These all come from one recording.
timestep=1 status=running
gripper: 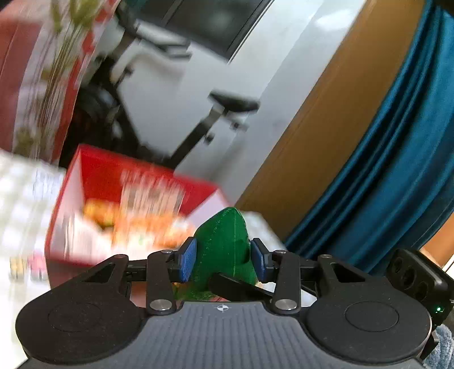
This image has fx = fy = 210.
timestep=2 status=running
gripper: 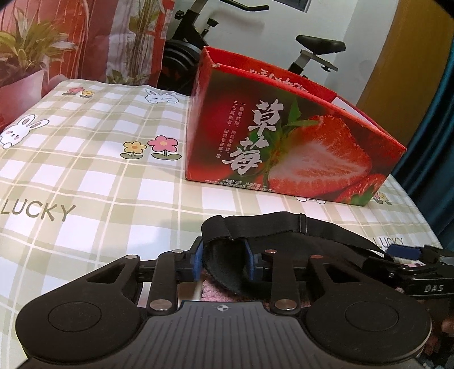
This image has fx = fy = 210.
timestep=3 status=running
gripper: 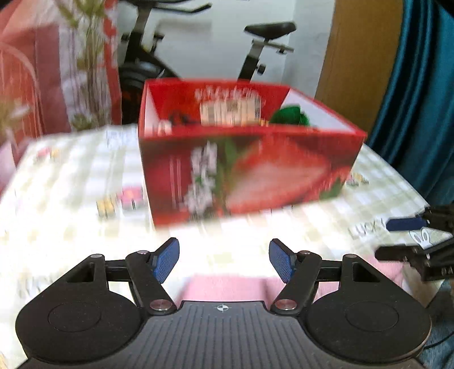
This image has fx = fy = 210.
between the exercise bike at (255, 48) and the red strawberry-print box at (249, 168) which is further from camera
The exercise bike

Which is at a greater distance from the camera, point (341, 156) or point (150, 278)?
Point (341, 156)

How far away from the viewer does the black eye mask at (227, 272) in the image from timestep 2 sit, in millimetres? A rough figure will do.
Approximately 139mm

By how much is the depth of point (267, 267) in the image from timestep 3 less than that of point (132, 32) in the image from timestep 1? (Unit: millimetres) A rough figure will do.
328mm

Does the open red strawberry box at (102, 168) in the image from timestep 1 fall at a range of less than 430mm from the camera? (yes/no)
Yes

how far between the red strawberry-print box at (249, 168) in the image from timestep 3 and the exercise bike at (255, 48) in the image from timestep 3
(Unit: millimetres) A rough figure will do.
Approximately 891mm

